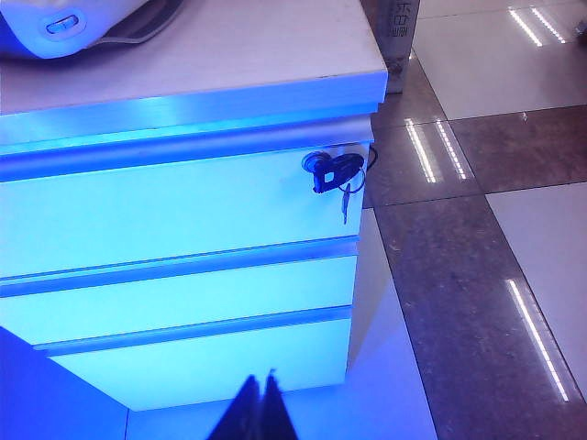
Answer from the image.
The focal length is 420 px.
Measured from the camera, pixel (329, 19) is 301mm away.
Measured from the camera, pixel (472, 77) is 1478mm away.
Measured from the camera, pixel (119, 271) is 428mm away.
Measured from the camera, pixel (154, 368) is 664mm away.
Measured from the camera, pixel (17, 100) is 264mm away.
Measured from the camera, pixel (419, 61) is 1550mm away.
